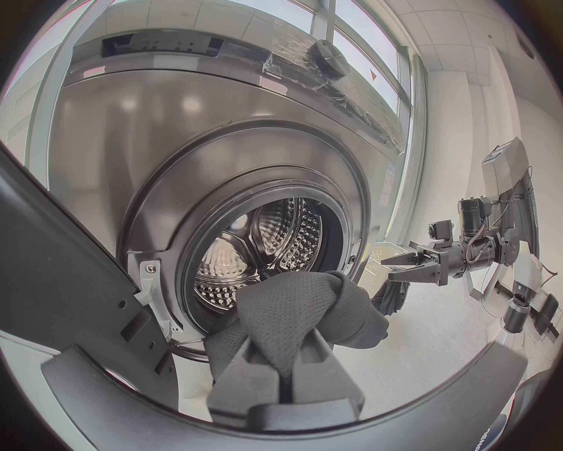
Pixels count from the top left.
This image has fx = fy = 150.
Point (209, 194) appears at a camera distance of 14.2 cm.
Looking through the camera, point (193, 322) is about 17.9 cm away.
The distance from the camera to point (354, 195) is 25.9 cm.
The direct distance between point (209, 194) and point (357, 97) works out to 24.7 cm.
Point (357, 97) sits 17.1 cm from the camera.
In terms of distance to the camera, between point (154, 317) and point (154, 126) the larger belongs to point (154, 317).
